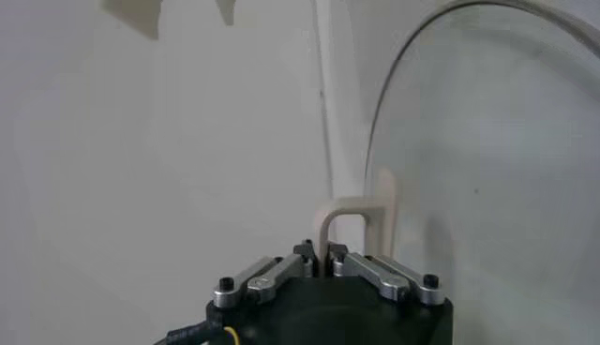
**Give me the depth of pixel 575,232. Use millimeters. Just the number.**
115

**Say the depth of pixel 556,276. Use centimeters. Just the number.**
13

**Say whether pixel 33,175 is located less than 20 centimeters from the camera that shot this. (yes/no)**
no

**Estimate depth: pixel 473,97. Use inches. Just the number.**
6

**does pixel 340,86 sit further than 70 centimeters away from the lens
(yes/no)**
no

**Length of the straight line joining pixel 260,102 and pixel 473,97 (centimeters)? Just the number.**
40

